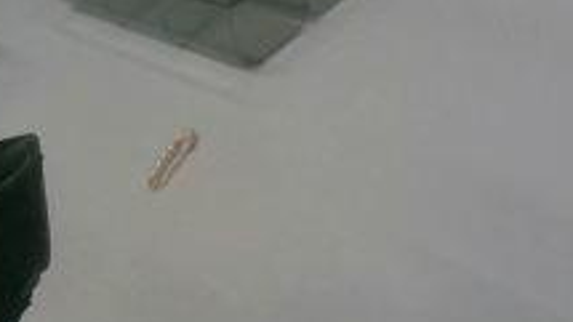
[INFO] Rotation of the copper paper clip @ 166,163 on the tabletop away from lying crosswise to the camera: 70 degrees
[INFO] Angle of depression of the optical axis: 44 degrees
